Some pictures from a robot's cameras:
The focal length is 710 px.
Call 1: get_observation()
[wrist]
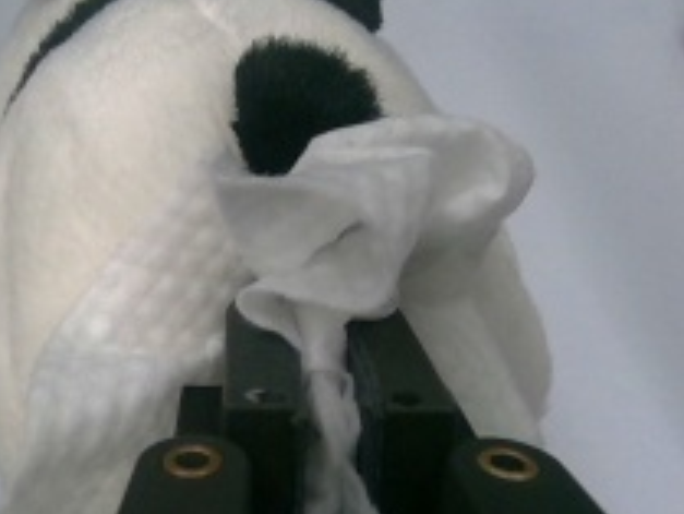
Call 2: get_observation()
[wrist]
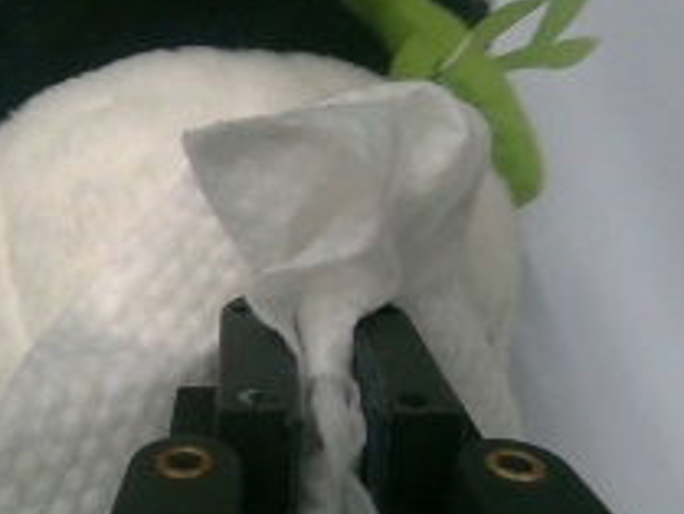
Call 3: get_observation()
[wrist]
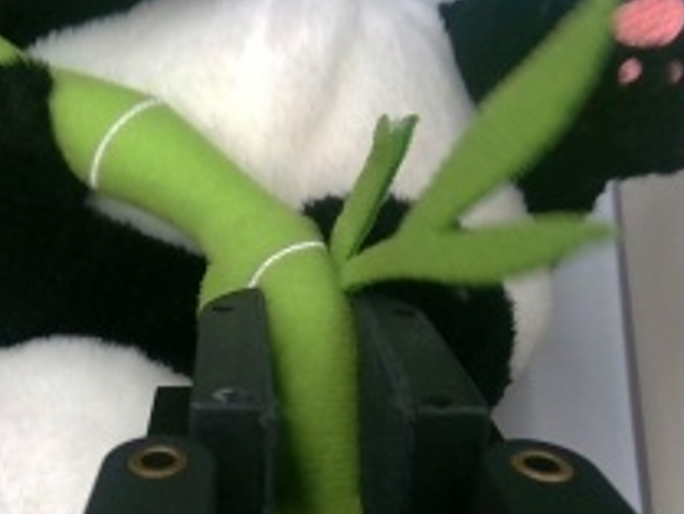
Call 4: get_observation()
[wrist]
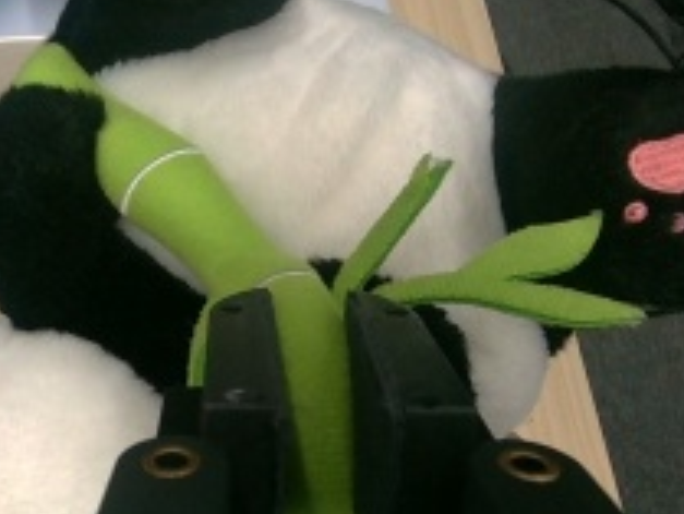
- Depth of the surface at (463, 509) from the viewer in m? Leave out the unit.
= 0.072
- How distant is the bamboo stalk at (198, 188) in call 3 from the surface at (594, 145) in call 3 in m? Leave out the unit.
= 0.077
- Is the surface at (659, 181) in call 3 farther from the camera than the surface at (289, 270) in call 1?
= Yep.
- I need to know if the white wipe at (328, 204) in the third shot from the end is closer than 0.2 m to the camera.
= Yep.
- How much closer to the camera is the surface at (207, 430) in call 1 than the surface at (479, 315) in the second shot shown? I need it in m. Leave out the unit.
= 0.046
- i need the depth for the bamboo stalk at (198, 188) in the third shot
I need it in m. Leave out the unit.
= 0.120
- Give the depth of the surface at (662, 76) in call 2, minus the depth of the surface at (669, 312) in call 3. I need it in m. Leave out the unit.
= 0.060
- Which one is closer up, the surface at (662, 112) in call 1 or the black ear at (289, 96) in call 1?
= black ear at (289, 96) in call 1
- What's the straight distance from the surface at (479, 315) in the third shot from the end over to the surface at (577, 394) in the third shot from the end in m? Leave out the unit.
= 0.121
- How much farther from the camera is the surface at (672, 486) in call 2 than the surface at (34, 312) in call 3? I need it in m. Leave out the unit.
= 0.093
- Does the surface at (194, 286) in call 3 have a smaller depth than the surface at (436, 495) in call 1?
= Nope.
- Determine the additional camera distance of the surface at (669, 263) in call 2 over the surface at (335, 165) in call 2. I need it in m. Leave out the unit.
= 0.164
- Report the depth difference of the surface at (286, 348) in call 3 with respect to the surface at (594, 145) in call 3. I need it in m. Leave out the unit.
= -0.053
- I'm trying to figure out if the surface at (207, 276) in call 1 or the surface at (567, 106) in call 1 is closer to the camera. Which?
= surface at (207, 276) in call 1
